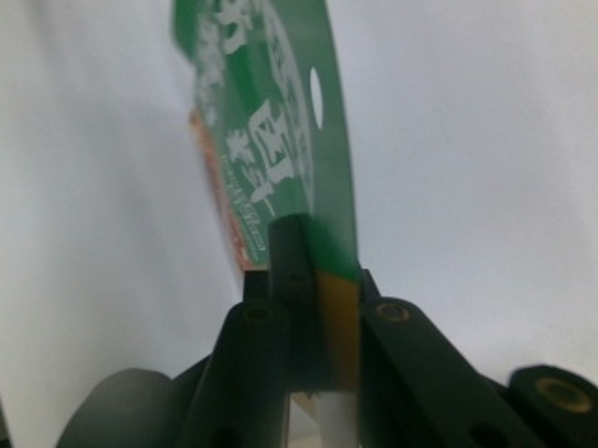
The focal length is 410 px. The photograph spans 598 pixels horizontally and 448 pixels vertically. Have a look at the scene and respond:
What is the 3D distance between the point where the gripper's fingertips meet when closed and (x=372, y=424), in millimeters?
52

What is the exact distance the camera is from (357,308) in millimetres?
77

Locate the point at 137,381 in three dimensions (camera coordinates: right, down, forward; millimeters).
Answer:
(-24, 23, 58)

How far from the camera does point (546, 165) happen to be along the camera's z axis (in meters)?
0.267

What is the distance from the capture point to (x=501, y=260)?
268 mm

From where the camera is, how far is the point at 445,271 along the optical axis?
268mm

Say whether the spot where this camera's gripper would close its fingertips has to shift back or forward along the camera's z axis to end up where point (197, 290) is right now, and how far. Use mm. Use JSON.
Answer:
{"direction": "forward", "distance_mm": 151}

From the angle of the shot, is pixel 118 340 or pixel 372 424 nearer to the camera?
pixel 372 424

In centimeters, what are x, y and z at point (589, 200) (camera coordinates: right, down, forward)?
(18.1, -1.5, 26.8)

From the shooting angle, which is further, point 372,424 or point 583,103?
point 583,103

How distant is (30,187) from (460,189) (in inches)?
11.12

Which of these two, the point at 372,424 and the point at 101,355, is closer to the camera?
the point at 372,424

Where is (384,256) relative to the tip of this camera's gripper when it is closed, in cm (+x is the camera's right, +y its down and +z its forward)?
(5.4, 1.3, 15.3)

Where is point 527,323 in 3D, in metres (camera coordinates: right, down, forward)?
(0.146, 0.064, 0.271)

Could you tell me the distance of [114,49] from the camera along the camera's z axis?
0.255 m

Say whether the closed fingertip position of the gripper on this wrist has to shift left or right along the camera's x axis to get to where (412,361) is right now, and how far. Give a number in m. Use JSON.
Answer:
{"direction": "right", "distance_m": 0.017}

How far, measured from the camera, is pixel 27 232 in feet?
0.850

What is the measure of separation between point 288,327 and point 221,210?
0.657ft

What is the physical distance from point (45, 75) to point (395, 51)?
228mm

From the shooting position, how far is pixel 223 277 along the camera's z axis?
0.264 meters

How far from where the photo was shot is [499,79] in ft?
0.863

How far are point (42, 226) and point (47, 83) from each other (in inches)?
3.78

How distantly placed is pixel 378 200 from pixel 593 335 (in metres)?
0.161

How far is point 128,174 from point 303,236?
0.200 m

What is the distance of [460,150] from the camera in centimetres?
26.5
